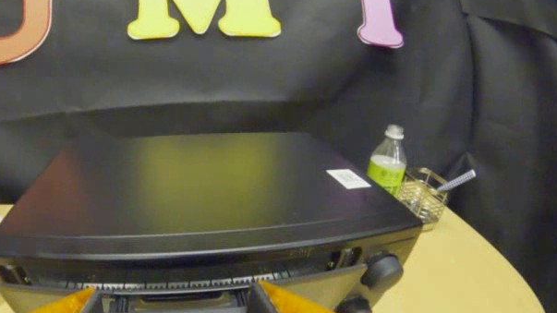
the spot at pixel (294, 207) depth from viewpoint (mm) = 214
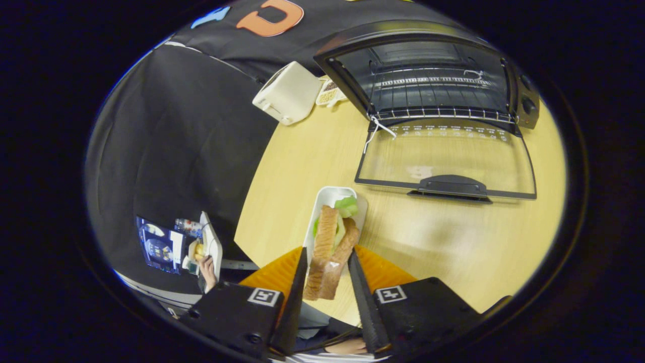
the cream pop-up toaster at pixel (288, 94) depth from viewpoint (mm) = 350
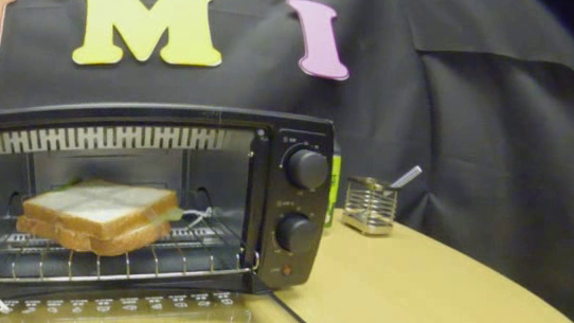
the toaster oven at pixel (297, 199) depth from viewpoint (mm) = 301
